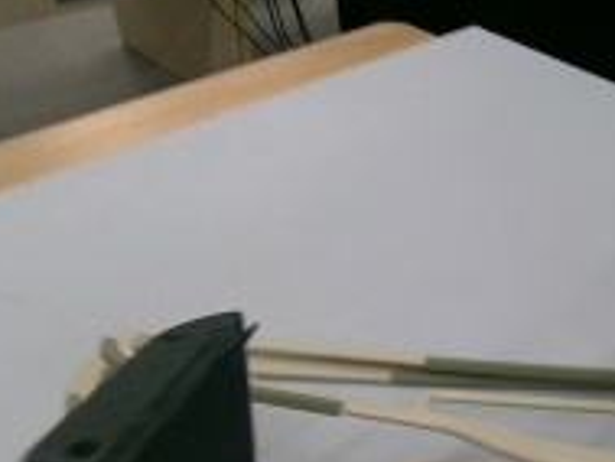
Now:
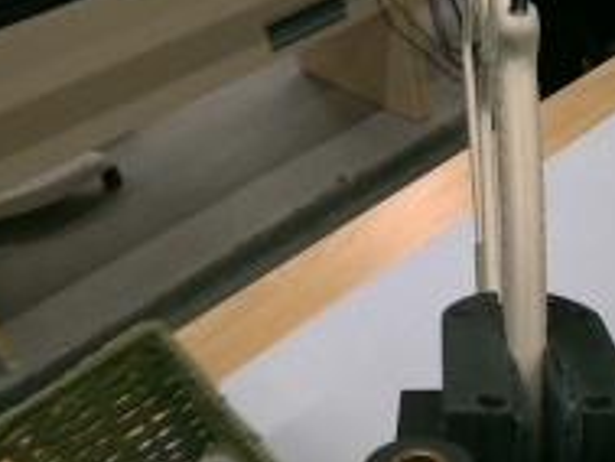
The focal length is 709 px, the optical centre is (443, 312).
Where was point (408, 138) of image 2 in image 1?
hidden
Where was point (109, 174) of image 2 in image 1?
out of view
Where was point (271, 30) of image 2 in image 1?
out of view
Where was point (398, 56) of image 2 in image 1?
[222, 38]
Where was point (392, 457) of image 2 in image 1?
on the gripper
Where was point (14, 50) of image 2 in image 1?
out of view
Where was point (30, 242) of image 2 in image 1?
out of view
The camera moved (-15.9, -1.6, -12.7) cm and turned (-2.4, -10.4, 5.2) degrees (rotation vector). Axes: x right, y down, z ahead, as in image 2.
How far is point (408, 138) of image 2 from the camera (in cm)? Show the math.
Match in image 1: hidden, so can't triangulate
Depth ≈ 185.4 cm
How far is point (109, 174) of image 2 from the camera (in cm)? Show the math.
Match in image 1: out of view, so can't triangulate
Depth ≈ 184.6 cm
